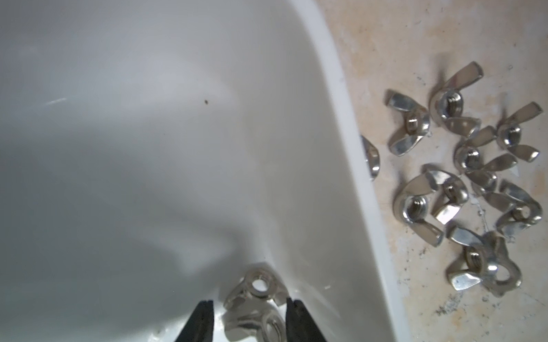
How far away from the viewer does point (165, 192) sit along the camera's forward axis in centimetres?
10.3

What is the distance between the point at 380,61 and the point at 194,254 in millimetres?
143

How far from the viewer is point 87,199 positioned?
3.65 inches

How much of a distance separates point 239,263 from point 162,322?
0.044 meters

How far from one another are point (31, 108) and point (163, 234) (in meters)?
0.071

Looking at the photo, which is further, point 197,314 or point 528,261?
point 528,261

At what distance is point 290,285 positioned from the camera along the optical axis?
4.83 inches

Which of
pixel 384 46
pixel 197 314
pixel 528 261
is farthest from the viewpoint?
pixel 528 261

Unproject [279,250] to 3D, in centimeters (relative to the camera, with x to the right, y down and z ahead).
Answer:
(0.2, 4.0, 12.2)

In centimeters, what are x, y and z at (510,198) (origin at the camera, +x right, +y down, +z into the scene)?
(16.3, 1.8, 17.3)

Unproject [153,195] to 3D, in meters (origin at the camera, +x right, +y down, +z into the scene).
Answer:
(-0.055, 0.011, 0.101)

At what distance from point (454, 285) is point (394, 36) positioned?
0.153 metres

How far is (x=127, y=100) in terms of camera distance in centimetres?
9.6

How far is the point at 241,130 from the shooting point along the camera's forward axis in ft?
0.368

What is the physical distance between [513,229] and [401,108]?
0.398 feet

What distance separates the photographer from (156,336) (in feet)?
0.340

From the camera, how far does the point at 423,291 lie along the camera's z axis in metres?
0.156

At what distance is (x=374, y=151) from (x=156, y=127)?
4.68 inches

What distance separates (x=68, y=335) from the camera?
9.2 centimetres

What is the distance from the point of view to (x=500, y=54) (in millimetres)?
172

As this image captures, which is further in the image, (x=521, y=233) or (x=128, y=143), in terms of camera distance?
(x=521, y=233)

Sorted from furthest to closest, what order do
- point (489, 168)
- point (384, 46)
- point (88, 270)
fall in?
point (489, 168)
point (384, 46)
point (88, 270)

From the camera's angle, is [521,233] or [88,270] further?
[521,233]
